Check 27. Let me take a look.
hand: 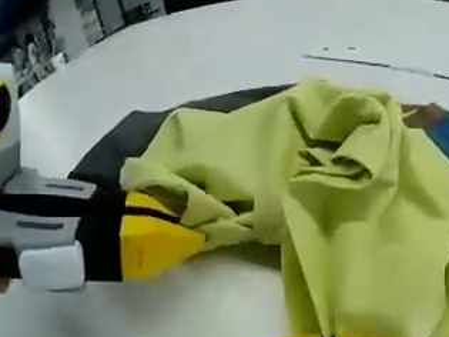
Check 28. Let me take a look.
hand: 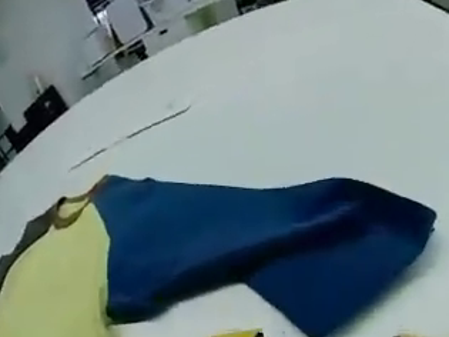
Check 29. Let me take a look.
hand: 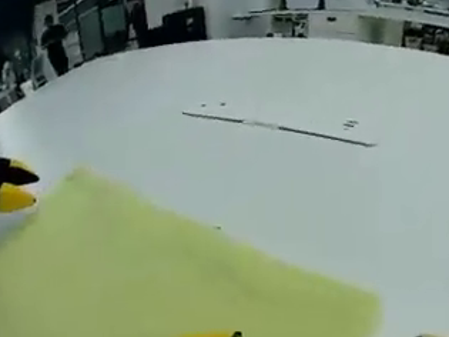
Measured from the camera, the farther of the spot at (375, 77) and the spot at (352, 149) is the spot at (375, 77).
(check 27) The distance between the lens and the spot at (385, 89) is 0.263 m.
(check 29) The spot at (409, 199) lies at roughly 0.212 m from the camera.
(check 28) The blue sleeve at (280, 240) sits 0.184 m from the camera.
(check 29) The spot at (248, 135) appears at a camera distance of 0.359 m.
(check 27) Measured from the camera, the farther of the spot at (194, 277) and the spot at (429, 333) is the spot at (194, 277).
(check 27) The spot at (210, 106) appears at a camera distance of 0.294 m.
